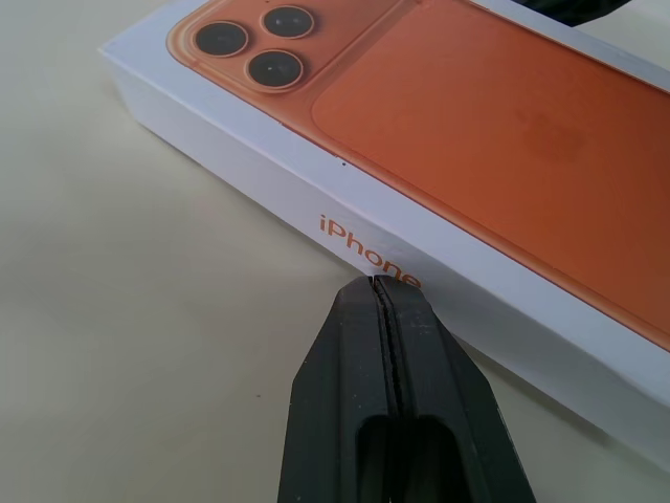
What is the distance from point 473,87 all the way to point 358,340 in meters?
0.075

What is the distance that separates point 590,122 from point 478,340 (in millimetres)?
63

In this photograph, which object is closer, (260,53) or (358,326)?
(358,326)

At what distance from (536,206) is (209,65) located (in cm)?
8.4

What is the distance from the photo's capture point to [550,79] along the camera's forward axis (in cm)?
10.9

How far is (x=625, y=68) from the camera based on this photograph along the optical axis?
4.51 inches

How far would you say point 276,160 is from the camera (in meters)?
0.090

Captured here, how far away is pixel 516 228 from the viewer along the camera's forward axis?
0.285 ft

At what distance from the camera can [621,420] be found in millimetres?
84

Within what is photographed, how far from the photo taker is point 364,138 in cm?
9.4

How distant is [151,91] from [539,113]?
97mm

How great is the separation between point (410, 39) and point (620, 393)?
9.7cm

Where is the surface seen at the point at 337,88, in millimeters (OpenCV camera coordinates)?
(1, -40, 101)

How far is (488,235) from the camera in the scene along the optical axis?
0.281 feet

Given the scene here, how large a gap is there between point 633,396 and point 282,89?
0.098 metres

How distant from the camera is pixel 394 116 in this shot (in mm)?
98

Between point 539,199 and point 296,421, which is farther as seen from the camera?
point 539,199

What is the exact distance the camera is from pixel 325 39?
108 mm

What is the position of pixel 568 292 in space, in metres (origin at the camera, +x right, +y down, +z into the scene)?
(0.046, 0.008, 0.080)

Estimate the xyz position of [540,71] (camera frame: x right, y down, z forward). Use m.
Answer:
(0.055, -0.049, 0.110)
